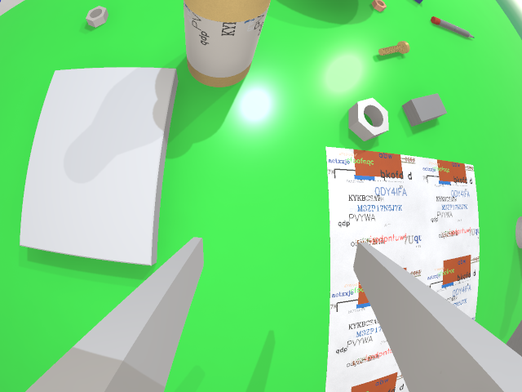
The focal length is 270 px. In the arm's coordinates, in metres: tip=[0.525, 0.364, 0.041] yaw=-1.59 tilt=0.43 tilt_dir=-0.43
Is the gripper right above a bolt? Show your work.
Bolt: pixel (400, 47)
Spot straight below the gripper: (248, 244)
Error right in the picture ~ 0.156 m
Error up in the picture ~ 0.212 m
Picture right, in the arm's axes = (cos(yaw), sin(yaw)) = (cos(-1.59), sin(-1.59)) = (-0.019, -1.000)
Picture up, in the arm's axes = (-sin(yaw), cos(yaw)) = (1.000, -0.019)
Move = error right * picture right + error up * picture up = 0.156 * (-0.019, -1.000) + 0.212 * (1.000, -0.019) = (0.209, -0.160) m
New position = tip + move = (0.525, 0.364) + (0.209, -0.160) = (0.734, 0.204) m
Distance to move = sqrt(0.209**2 + (-0.160)**2) = 0.263 m
Lined up (within 0.02 m)? 0.263 >= 0.02, so no
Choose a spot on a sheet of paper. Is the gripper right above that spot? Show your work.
Sheet of paper: pixel (407, 229)
Spot straight below the gripper: (248, 244)
Error right in the picture ~ 0.146 m
Error up in the picture ~ 0.015 m
Picture right, in the arm's axes = (cos(yaw), sin(yaw)) = (cos(-1.59), sin(-1.59)) = (-0.019, -1.000)
Picture up, in the arm's axes = (-sin(yaw), cos(yaw)) = (1.000, -0.019)
Move = error right * picture right + error up * picture up = 0.146 * (-0.019, -1.000) + 0.015 * (1.000, -0.019) = (0.012, -0.146) m
New position = tip + move = (0.525, 0.364) + (0.012, -0.146) = (0.537, 0.218) m
Distance to move = sqrt(0.012**2 + (-0.146)**2) = 0.146 m
Lined up (within 0.02 m)? 0.146 >= 0.02, so no
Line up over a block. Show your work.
Block: pixel (423, 109)
Spot straight below the gripper: (248, 244)
Error right in the picture ~ 0.167 m
Error up in the picture ~ 0.134 m
Picture right, in the arm's axes = (cos(yaw), sin(yaw)) = (cos(-1.59), sin(-1.59)) = (-0.019, -1.000)
Picture up, in the arm's axes = (-sin(yaw), cos(yaw)) = (1.000, -0.019)
Move = error right * picture right + error up * picture up = 0.167 * (-0.019, -1.000) + 0.134 * (1.000, -0.019) = (0.131, -0.170) m
New position = tip + move = (0.525, 0.364) + (0.131, -0.170) = (0.656, 0.194) m
Distance to move = sqrt(0.131**2 + (-0.170)**2) = 0.215 m
Lined up before moving (within 0.02 m)? 0.215 >= 0.02, so no
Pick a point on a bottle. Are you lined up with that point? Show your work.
Bottle: pixel (222, 38)
Spot straight below the gripper: (248, 244)
Error right in the picture ~ -0.032 m
Error up in the picture ~ 0.122 m
Picture right, in the arm's axes = (cos(yaw), sin(yaw)) = (cos(-1.59), sin(-1.59)) = (-0.019, -1.000)
Picture up, in the arm's axes = (-sin(yaw), cos(yaw)) = (1.000, -0.019)
Move = error right * picture right + error up * picture up = -0.032 * (-0.019, -1.000) + 0.122 * (1.000, -0.019) = (0.123, 0.030) m
New position = tip + move = (0.525, 0.364) + (0.123, 0.030) = (0.648, 0.394) m
Distance to move = sqrt(0.123**2 + 0.030**2) = 0.127 m
Lined up (within 0.02 m)? 0.127 >= 0.02, so no
